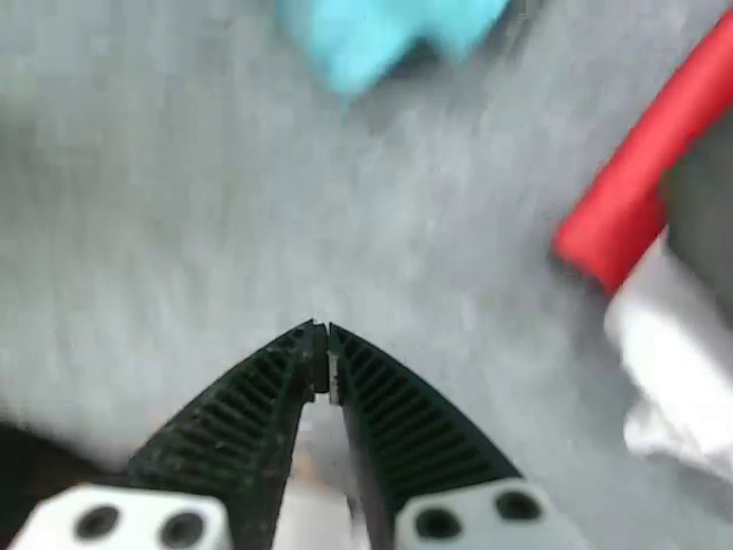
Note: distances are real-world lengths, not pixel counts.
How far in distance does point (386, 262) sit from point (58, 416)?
0.154 metres

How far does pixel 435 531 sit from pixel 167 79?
6.22 inches

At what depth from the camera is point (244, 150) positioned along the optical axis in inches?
7.10

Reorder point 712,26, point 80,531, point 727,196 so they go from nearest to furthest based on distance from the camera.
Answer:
point 80,531 < point 727,196 < point 712,26

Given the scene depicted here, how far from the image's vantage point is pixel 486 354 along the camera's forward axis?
0.208 metres

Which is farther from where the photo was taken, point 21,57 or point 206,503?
point 21,57

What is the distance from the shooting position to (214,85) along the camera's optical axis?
0.173m

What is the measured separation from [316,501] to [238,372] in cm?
12.8

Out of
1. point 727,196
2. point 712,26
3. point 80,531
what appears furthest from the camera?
point 712,26

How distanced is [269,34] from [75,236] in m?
0.102

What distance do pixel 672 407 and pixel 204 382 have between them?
0.548 feet

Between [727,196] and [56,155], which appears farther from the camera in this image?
[56,155]

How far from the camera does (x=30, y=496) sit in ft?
0.678

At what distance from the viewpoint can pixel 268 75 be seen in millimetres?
171

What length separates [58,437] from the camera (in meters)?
0.225

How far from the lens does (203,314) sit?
0.667 feet

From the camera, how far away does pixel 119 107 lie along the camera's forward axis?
6.92 inches

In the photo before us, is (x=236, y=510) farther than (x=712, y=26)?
No

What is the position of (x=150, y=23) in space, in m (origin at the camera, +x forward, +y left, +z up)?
(0.166, 0.067, 0.078)

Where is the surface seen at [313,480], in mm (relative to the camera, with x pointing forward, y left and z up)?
(233, 21, -95)

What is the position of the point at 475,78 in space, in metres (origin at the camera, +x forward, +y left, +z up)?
(0.170, -0.038, 0.062)

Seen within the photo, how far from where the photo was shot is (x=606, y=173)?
167 mm

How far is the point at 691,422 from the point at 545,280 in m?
0.066
